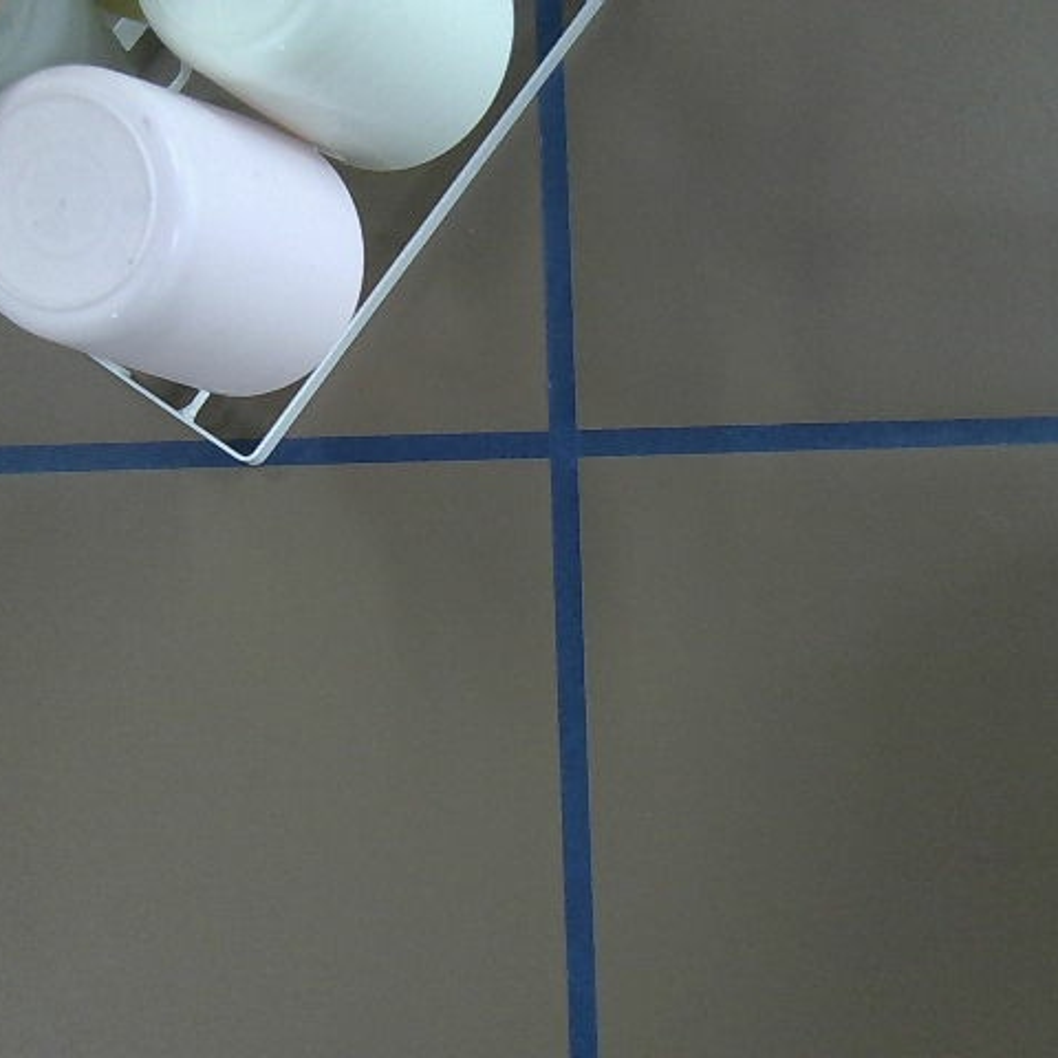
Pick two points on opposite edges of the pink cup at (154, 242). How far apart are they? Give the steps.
True size ≈ 5.9 cm
Endpoints: (113, 360), (203, 104)
Size in pixels = sqrt((203 - 113)^2 + (360 - 104)^2) = 271 px
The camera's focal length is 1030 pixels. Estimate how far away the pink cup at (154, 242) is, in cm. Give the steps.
Depth = focal length * true size / size in pixels = 1030 * 5.9 / 271 = 22.4 cm
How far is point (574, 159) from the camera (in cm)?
37.6
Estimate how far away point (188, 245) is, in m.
0.212
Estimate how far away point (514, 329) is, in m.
0.373
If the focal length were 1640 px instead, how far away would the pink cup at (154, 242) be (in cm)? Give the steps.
Depth = focal length * true size / size in pixels = 1640 * 5.9 / 271 = 35.7 cm
